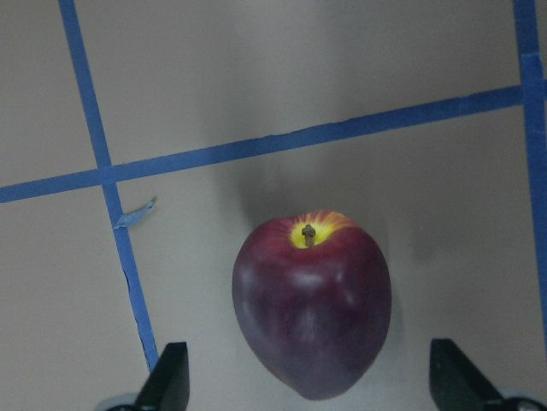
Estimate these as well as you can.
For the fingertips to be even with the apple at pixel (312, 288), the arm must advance 1.3 cm.
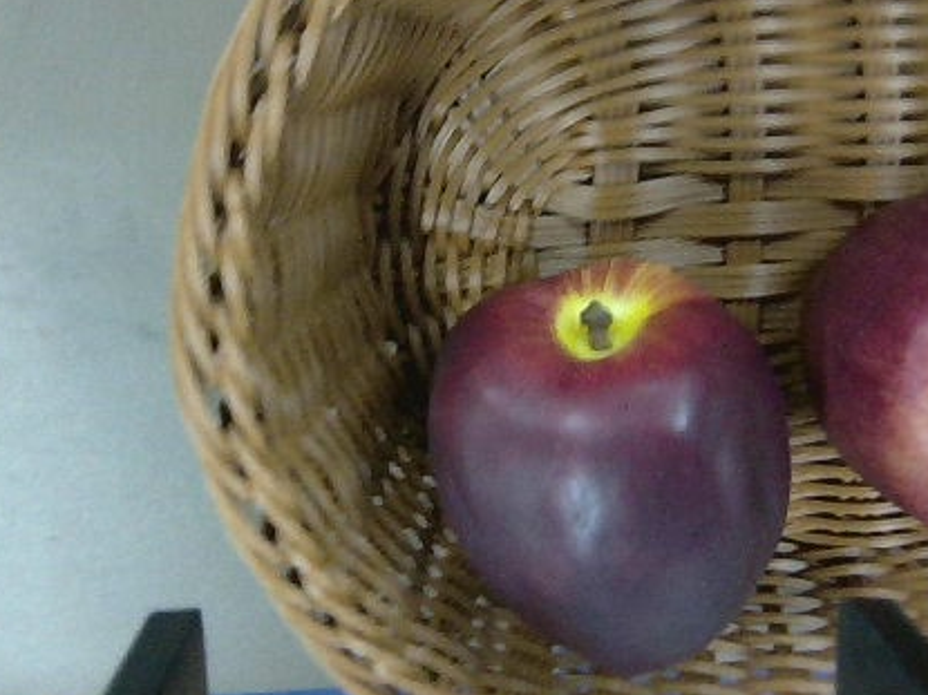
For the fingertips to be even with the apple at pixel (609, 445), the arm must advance 5.0 cm.
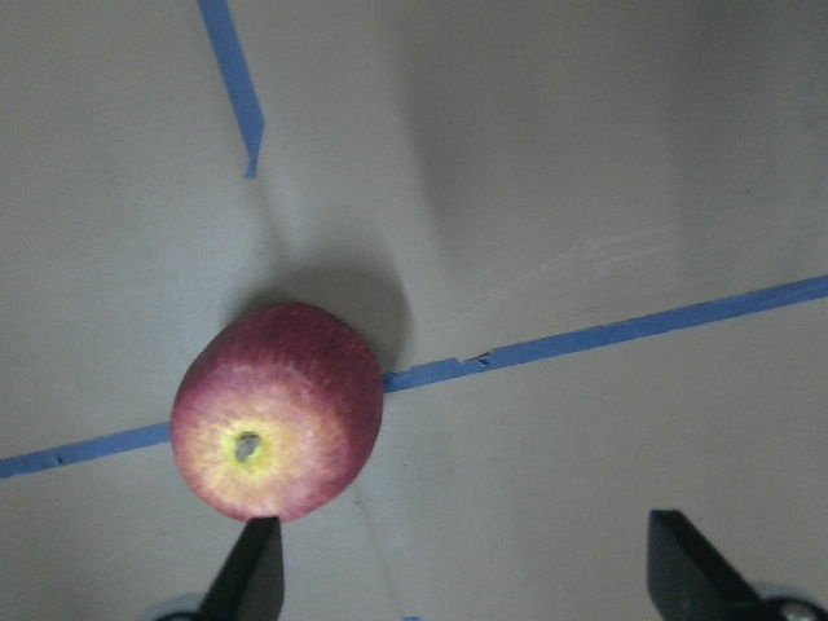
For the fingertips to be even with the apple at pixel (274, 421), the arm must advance 4.5 cm.
